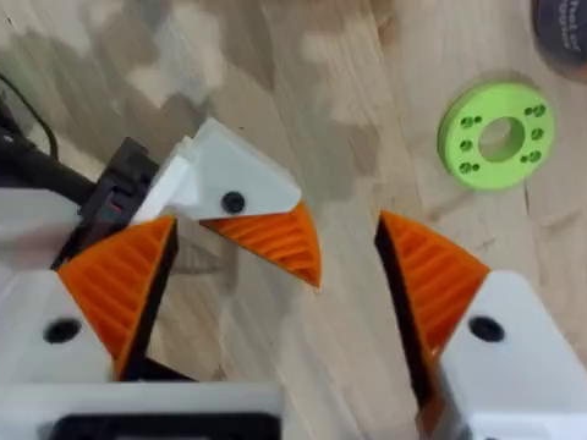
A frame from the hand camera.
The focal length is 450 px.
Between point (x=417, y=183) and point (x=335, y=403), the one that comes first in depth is point (x=417, y=183).
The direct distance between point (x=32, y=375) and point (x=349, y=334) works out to 381 millimeters.
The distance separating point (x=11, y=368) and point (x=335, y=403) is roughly 441 millimeters.
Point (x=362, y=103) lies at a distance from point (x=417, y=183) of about 88 millimeters.
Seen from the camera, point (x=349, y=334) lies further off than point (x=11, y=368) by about 354 millimeters.
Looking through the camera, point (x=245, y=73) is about 338 millimeters away.
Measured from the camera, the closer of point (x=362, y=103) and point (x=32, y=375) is point (x=32, y=375).
